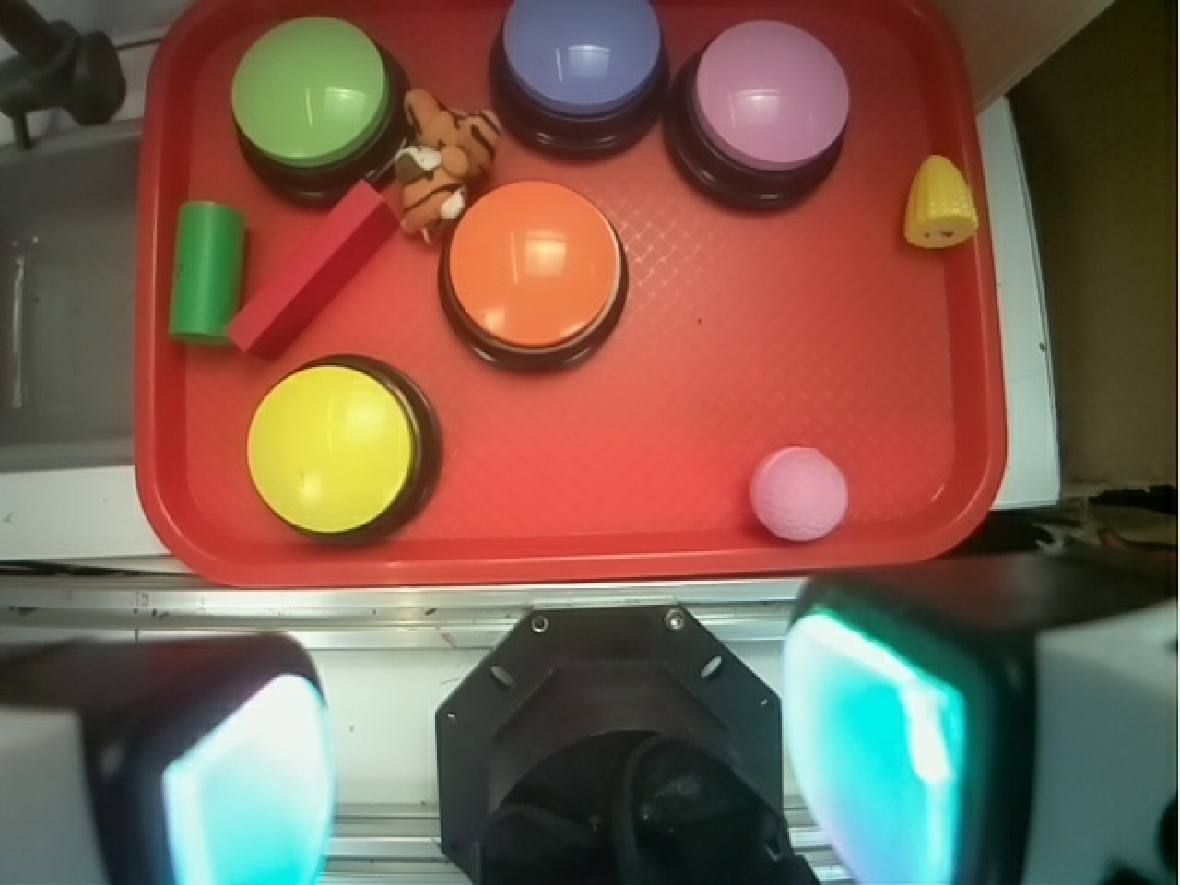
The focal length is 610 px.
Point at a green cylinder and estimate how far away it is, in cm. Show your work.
Location: (209, 270)
Opposite edges: (203, 341), (213, 201)
Apparent size = √((213 − 203)² + (341 − 201)²) = 140 px
Real size ≈ 6.2 cm
Depth = focal length × real size ÷ apparent size = 610 × 6.2 ÷ 140 = 27.0 cm
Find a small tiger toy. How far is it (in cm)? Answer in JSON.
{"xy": [437, 157], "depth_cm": 25.8}
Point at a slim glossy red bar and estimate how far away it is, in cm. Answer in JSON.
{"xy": [314, 270], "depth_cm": 25.7}
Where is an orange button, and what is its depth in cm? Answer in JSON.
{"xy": [535, 262], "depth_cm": 25.2}
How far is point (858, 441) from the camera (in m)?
0.29
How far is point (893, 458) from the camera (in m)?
0.29
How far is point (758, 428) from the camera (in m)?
0.29
